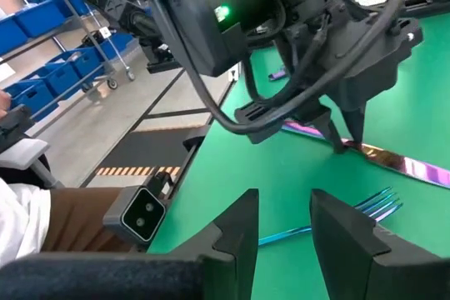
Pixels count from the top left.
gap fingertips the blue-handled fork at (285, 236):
14.0 cm
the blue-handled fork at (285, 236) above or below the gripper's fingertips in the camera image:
Below
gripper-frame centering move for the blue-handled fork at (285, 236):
Right 1.2 cm, down 9.7 cm
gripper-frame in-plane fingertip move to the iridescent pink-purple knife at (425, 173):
Right 14.0 cm, down 4.9 cm
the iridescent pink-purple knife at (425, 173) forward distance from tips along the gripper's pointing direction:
12.6 cm
